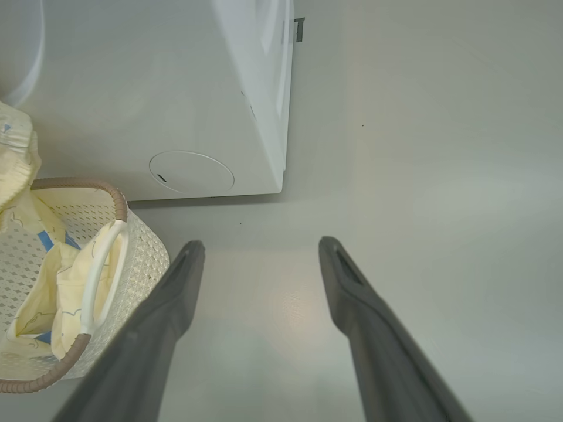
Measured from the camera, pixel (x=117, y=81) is 22.6 centimeters away.
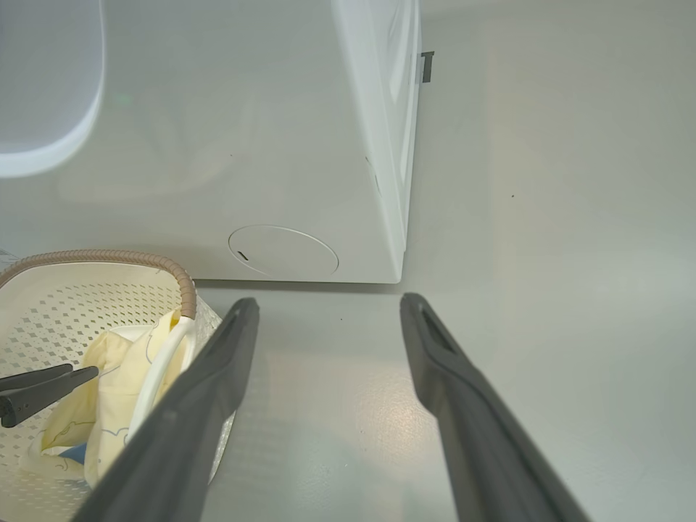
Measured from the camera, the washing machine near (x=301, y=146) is 20.6 centimeters away.
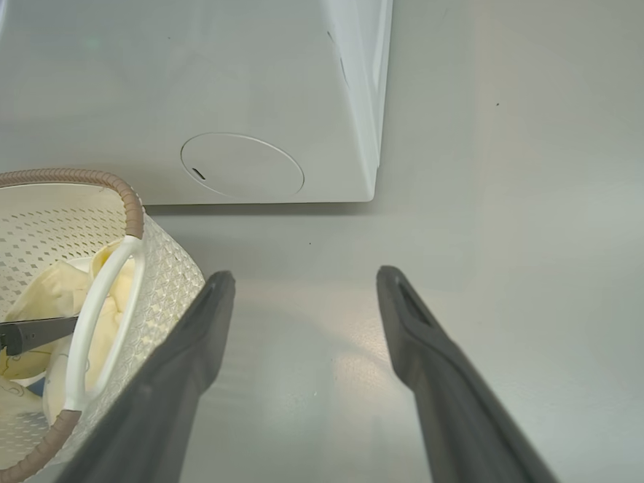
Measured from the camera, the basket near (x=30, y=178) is 28.5 centimeters away.
